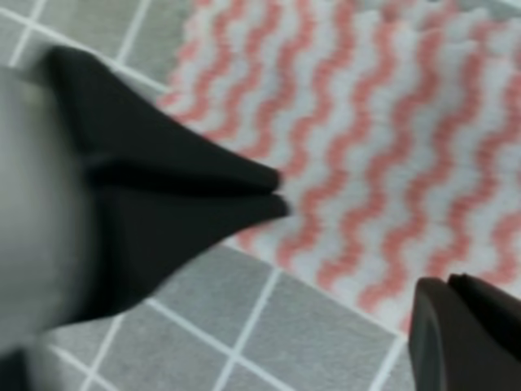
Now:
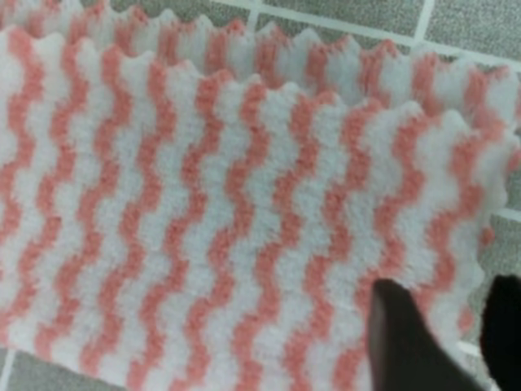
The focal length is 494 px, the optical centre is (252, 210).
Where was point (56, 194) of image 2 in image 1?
[347, 152]
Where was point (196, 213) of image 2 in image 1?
[479, 194]
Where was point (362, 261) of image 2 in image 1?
out of view
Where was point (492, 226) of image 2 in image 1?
out of view
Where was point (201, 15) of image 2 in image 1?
out of view
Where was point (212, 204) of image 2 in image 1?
[498, 189]
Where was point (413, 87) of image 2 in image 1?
out of view
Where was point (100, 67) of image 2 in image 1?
[415, 46]
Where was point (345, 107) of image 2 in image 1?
out of view
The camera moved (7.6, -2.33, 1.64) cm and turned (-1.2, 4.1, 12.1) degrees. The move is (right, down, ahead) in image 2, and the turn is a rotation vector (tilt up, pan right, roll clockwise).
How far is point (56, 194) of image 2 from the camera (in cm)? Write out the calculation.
In image 1: (347, 152)
Lens distortion: small
Without the rotation = (347, 152) rotated by (1.2, -4.1, -12.1) degrees = (296, 127)
Shift in x = 296 - 56 = 240 px
Pixels from centre = 296 - 252 = 44 px
Depth = (focal length · move right - pixels from centre · move ahead) / shift = (494 · 7.6 - 44 · 1.64) / 240 = (3754.4 - 72.16) / 240 = 3682.24 / 240 = 15.3 cm
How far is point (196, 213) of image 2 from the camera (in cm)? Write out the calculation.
In image 1: (479, 194)
Lens distortion: small
Without the rotation = (479, 194) rotated by (1.2, -4.1, -12.1) degrees = (429, 142)
Shift in x = 429 - 196 = 233 px
Pixels from centre = 429 - 252 = 177 px
Depth = (focal length · move right - pixels from centre · move ahead) / shift = (494 · 7.6 - 177 · 1.64) / 233 = (3754.4 - 290.28) / 233 = 3464.12 / 233 = 14.9 cm
